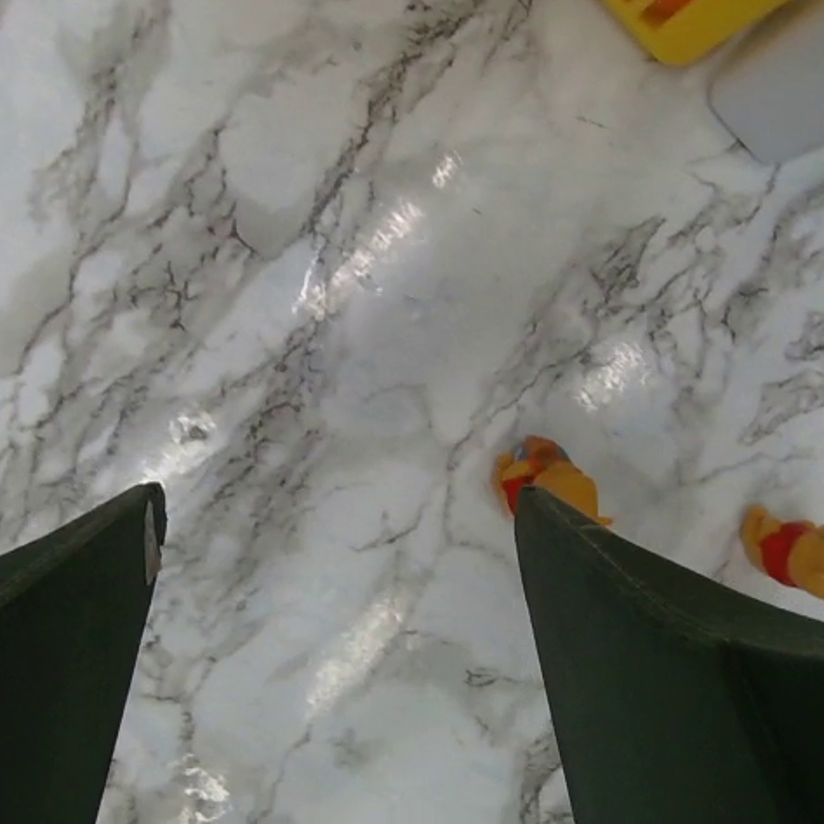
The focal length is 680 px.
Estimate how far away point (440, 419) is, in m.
0.274
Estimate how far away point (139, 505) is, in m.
0.133
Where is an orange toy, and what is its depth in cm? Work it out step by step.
Location: (807, 555)
Edge pixels: (804, 591), (820, 526)
Apparent size = √((820 - 804)² + (591 - 526)²) = 67 px
Real size ≈ 2.5 cm
Depth = focal length × real size / apparent size = 680 × 2.5 / 67 = 25.4 cm
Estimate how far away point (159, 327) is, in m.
0.264
